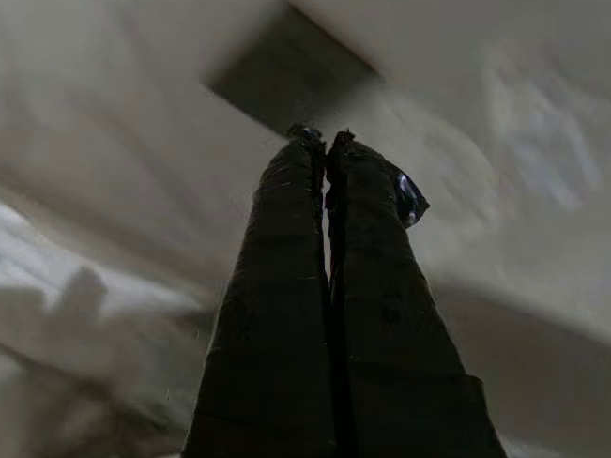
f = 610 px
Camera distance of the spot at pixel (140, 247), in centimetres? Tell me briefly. Close to 59.9 centimeters.
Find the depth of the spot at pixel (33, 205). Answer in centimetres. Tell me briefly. About 54.3 centimeters.
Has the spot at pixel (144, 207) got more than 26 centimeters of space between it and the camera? Yes
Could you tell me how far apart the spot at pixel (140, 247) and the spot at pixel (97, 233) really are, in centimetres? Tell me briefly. Close to 4.5 centimeters.
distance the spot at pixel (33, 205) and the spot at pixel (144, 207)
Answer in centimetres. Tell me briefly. Approximately 10.0 centimeters.
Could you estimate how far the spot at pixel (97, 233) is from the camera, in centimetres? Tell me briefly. Around 57.8 centimeters.
